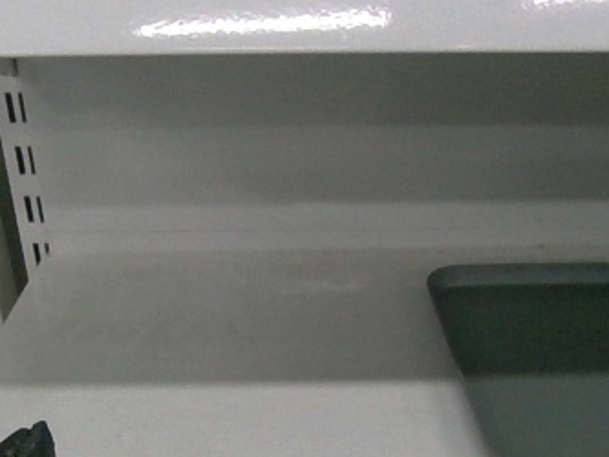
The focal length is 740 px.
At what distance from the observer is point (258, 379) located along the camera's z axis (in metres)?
0.520

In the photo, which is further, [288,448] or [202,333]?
[202,333]

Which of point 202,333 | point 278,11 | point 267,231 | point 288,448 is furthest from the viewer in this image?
point 267,231

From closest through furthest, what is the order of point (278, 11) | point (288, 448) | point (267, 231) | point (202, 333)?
point (278, 11)
point (288, 448)
point (202, 333)
point (267, 231)

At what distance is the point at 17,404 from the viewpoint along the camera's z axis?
49.4 cm

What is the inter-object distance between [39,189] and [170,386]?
0.260 meters

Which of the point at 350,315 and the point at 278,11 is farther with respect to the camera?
the point at 350,315

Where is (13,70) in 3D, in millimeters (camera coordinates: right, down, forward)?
(-243, -132, 620)

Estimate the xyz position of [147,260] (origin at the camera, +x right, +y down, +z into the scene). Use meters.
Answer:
(-0.145, 0.030, 0.679)

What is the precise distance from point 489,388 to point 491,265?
0.163m

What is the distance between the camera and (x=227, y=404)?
494mm

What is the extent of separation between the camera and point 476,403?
48.7cm

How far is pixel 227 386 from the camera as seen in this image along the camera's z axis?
20.14 inches

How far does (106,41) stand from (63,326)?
37.6 centimetres

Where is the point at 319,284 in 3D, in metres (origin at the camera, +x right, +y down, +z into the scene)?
(0.012, 0.049, 0.642)

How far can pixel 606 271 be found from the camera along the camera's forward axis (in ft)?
2.131

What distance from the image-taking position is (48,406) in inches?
19.39

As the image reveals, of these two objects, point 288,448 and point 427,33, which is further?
point 288,448

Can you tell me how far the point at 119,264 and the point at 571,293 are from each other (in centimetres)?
39.7

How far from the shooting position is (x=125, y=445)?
45.7 centimetres

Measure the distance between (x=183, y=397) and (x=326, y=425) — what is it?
0.333ft

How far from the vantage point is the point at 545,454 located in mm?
446
